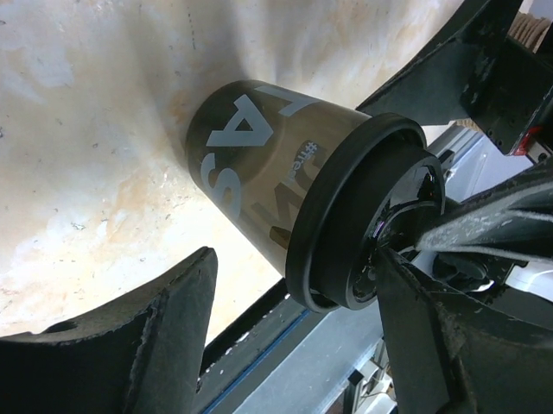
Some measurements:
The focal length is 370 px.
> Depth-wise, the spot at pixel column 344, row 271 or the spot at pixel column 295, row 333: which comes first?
the spot at pixel column 344, row 271
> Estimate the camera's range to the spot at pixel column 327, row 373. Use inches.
approximately 25.1 inches
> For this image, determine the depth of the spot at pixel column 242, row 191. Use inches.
approximately 6.2 inches
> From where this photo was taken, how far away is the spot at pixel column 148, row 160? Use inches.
approximately 7.2 inches
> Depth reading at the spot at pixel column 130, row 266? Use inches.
approximately 8.3 inches
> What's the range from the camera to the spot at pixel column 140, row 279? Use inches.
approximately 8.7 inches
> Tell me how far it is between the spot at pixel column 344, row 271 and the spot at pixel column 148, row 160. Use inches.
approximately 4.4 inches
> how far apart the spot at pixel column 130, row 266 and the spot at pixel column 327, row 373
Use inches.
approximately 20.7 inches
